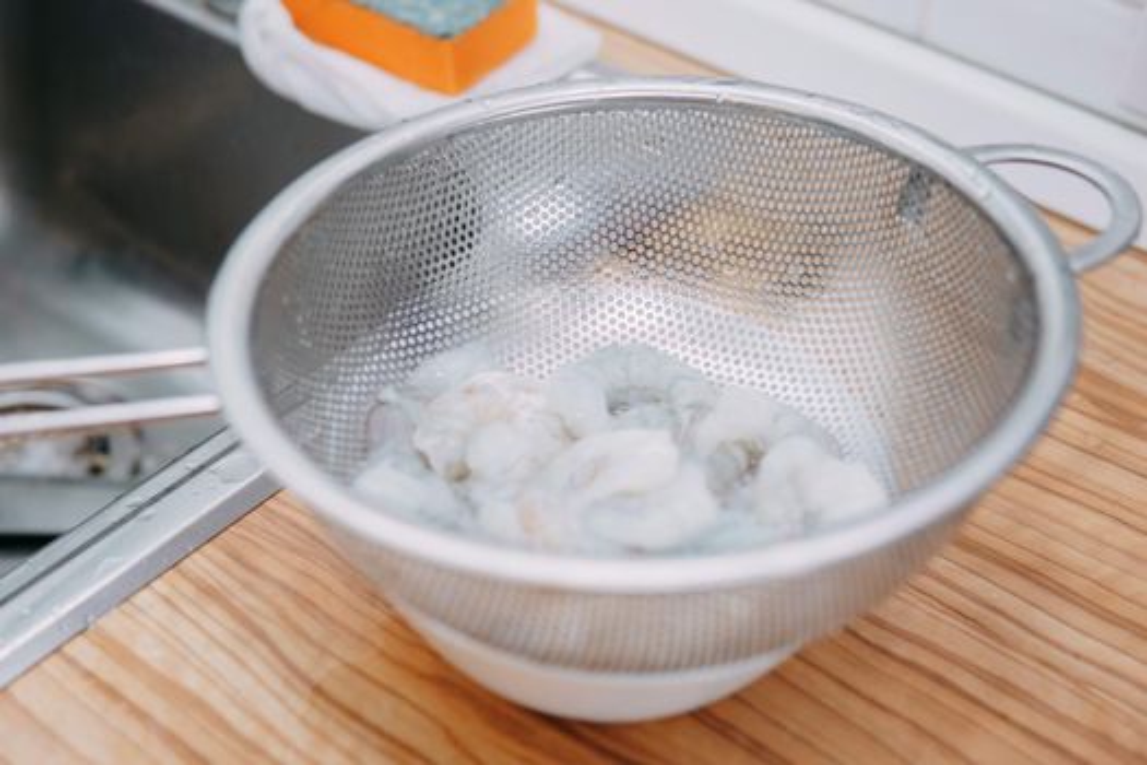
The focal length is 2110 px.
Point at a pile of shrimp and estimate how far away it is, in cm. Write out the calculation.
Position in the image: (604, 455)
Opposite edges: (372, 438), (874, 477)
Apparent span = √((874 - 372)² + (477 - 438)²) = 504 px
Physical span ≈ 13.3 cm
Distance = focal length · physical span / apparent span = 2110 · 13.3 / 504 = 55.7 cm
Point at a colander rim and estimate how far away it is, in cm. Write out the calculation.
Position in the image: (641, 569)
Opposite edges: (215, 359), (1073, 346)
Apparent span = √((1073 - 215)² + (359 - 346)²) = 858 px
Physical span ≈ 20.0 cm
Distance = focal length · physical span / apparent span = 2110 · 20.0 / 858 = 49.2 cm
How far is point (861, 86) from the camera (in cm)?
76.7
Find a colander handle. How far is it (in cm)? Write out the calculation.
Position in the image: (1095, 178)
Opposite edges: (988, 145), (1134, 239)
Apparent span = √((1134 - 988)² + (239 - 145)²) = 174 px
Physical span ≈ 4.5 cm
Distance = focal length · physical span / apparent span = 2110 · 4.5 / 174 = 54.6 cm
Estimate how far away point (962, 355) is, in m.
0.571
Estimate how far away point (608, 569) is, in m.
0.456
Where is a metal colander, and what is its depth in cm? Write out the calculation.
Position in the image: (669, 272)
Opposite edges: (210, 344), (1075, 324)
Apparent span = √((1075 - 210)² + (344 - 324)²) = 865 px
Physical span ≈ 24.3 cm
Distance = focal length · physical span / apparent span = 2110 · 24.3 / 865 = 59.3 cm
